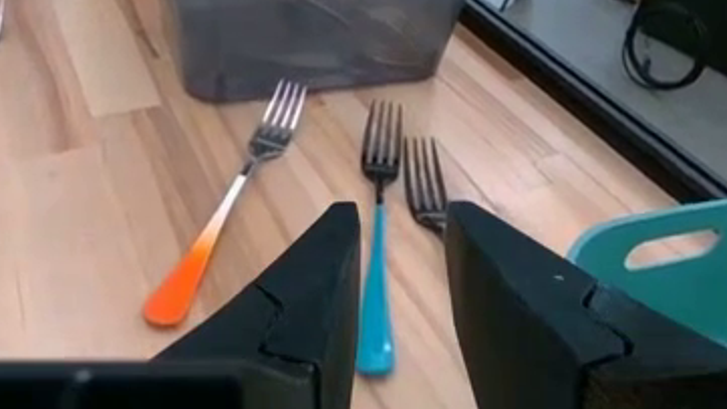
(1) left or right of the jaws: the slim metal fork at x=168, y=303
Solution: Left
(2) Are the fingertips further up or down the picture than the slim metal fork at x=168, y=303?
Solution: Up
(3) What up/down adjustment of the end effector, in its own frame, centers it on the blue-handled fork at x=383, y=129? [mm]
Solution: 94mm down
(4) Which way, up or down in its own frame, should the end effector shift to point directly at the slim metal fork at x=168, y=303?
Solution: Down
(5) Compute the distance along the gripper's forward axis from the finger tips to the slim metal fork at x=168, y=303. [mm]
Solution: ~137mm
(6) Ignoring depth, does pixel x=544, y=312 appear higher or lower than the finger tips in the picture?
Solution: Lower
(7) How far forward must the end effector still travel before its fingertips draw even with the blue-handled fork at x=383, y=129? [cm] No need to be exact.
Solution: ~27cm
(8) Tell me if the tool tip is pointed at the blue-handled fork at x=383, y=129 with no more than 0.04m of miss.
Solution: Nope
